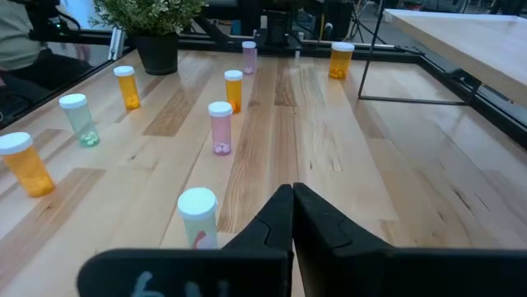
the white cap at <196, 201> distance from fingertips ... 99 mm
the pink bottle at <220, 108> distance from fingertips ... 212 mm
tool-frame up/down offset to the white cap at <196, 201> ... down by 44 mm
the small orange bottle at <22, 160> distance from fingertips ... 263 mm
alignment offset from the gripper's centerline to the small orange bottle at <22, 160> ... left by 231 mm, down by 37 mm
